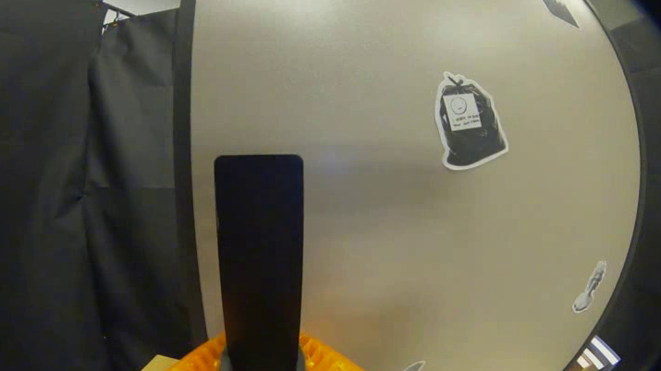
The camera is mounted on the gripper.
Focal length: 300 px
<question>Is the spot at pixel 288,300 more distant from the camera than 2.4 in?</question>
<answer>Yes</answer>
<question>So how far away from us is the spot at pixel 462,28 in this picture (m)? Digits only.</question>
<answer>0.141</answer>
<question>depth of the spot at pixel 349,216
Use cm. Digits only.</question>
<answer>14.8</answer>
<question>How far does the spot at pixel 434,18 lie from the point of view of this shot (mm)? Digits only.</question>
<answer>140</answer>
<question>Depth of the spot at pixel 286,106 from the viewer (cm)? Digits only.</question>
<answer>14.2</answer>
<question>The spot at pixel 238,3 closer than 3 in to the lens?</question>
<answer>No</answer>
